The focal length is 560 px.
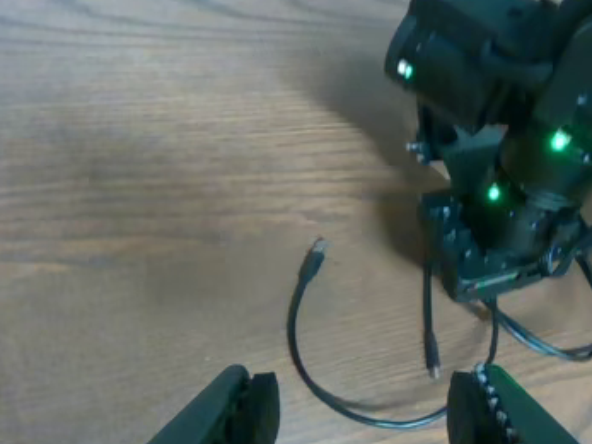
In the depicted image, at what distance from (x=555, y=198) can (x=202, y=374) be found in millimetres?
250

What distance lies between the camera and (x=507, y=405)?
0.08 m

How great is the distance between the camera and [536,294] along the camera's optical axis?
0.45 meters

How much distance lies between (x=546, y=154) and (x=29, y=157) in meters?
0.36

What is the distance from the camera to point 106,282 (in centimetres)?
39.8

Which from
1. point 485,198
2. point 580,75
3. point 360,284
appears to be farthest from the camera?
point 360,284

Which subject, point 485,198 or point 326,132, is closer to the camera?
point 485,198

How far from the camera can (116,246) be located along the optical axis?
0.41 m

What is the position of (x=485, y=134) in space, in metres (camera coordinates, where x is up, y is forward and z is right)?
(0.059, 0.359, 0.128)

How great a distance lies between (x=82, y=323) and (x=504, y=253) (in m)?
0.27

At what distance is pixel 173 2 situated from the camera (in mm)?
521

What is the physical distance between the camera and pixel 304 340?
40.2 centimetres

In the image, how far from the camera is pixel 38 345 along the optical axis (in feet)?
1.23

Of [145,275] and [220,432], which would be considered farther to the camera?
[145,275]

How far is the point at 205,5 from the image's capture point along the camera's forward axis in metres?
0.53

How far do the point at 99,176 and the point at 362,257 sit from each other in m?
0.21

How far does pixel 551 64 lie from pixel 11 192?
1.197 feet

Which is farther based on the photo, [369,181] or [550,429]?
[369,181]

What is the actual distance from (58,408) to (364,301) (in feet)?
0.69

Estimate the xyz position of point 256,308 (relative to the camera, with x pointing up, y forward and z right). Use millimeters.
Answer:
(-61, 407, -27)

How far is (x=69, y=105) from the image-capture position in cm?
45.4

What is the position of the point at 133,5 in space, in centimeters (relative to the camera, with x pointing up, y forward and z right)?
(19.4, 51.0, -14.4)

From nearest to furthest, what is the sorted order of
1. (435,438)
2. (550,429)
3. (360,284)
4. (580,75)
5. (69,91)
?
(550,429) → (580,75) → (435,438) → (360,284) → (69,91)
